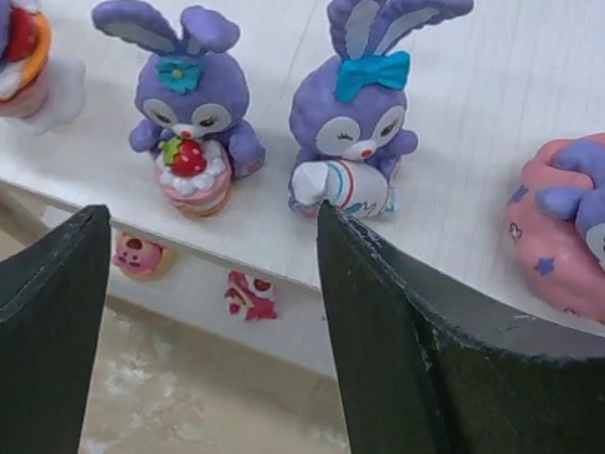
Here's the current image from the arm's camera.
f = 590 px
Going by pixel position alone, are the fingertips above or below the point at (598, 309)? above
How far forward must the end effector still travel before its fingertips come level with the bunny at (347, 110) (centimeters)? 3.3
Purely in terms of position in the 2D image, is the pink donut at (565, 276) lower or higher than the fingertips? lower
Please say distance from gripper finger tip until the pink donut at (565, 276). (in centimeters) 10.2
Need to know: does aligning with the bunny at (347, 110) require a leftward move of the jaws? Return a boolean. false
